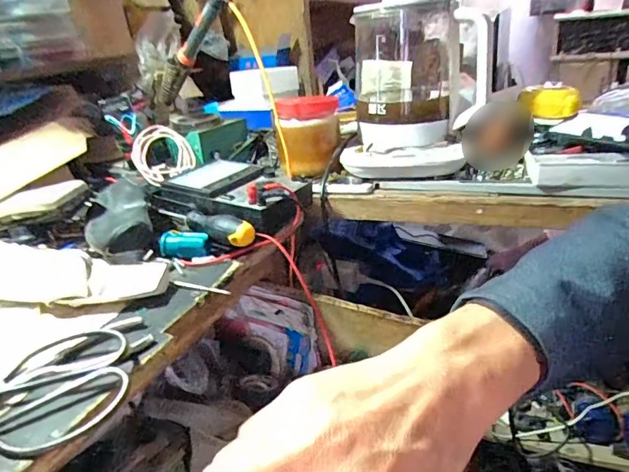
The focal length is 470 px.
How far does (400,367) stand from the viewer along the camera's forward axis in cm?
25.2

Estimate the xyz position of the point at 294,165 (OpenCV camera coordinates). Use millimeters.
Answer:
(-28, -99, 666)

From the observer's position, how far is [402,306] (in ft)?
2.256

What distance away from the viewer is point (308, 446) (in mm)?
201

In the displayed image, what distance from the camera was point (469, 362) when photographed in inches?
9.86

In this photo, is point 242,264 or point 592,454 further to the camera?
point 592,454

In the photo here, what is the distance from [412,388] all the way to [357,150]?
466 mm

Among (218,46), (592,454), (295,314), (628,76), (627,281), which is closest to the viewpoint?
(627,281)

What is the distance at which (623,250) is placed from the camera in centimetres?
31.7

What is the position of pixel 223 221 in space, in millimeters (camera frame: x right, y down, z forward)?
(-96, -15, 499)

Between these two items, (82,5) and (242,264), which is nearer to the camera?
(242,264)

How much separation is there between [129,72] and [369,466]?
30.36 inches

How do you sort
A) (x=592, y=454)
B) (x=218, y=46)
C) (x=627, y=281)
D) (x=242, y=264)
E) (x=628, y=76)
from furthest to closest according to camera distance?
(x=628, y=76) > (x=218, y=46) > (x=592, y=454) > (x=242, y=264) > (x=627, y=281)

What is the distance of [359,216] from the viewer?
0.626 metres

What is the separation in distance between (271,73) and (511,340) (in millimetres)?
718

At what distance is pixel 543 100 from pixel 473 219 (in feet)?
0.752

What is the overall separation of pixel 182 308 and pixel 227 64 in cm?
79.4

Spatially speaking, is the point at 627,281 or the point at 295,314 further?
the point at 295,314

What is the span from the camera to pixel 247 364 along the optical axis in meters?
0.562

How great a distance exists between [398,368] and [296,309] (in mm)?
329

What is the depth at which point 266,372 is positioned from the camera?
55.7cm

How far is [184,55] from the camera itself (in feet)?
2.195

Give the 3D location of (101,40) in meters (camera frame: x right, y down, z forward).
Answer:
(-0.330, -0.303, 0.733)
